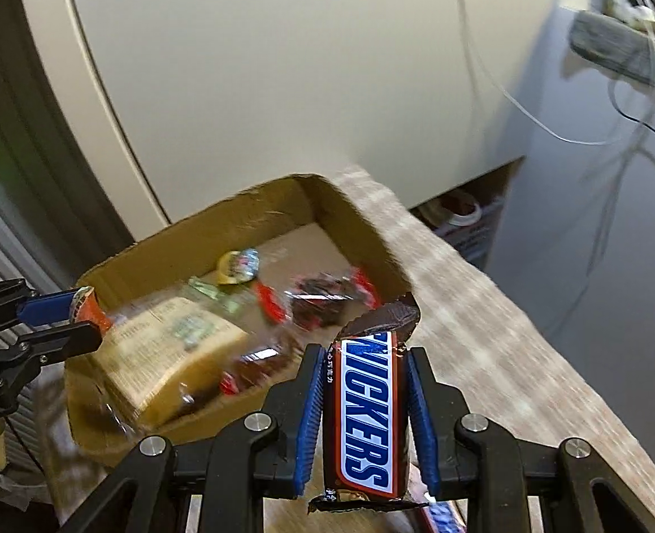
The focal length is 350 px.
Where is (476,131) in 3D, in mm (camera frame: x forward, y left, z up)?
(495, -235, 219)

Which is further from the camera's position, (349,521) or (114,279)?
(114,279)

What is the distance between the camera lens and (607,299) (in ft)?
1.744

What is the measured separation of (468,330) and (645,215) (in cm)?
45.3

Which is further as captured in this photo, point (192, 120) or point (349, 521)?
point (192, 120)

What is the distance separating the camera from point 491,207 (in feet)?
2.330

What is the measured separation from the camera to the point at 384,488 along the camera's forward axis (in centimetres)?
8.0

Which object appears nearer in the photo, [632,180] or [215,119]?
[215,119]

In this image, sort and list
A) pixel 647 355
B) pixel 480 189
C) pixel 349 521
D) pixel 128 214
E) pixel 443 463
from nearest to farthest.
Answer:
pixel 443 463, pixel 349 521, pixel 128 214, pixel 647 355, pixel 480 189

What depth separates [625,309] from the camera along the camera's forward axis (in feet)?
1.605

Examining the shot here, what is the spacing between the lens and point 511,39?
0.386 metres

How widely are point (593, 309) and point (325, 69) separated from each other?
68.9cm

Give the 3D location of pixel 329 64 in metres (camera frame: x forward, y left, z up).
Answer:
(0.324, 0.002, 0.212)

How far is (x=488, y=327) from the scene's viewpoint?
25.2cm

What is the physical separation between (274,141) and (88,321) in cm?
27.1

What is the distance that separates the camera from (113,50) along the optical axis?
0.213 m

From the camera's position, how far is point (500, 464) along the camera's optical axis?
0.059m

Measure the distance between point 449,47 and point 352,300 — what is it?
35.3cm

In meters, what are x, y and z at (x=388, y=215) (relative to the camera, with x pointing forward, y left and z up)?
(0.347, -0.061, 0.052)

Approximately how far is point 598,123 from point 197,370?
64.6 cm

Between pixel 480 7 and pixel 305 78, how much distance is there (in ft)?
0.863

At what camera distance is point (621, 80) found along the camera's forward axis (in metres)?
0.328

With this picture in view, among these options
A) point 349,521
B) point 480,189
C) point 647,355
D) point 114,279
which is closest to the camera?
point 349,521
